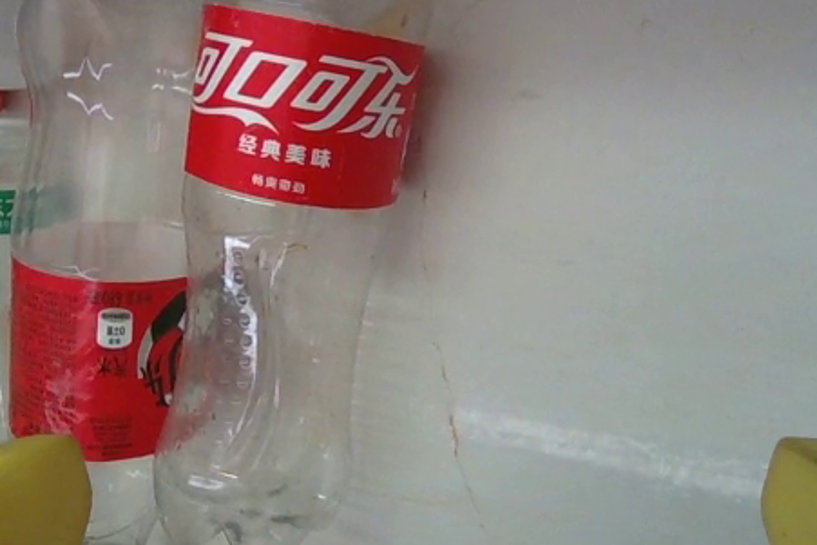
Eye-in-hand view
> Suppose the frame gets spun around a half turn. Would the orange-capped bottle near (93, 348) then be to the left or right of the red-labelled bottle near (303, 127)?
Right.
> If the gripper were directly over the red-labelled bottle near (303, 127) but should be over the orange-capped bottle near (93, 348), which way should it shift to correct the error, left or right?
Left.
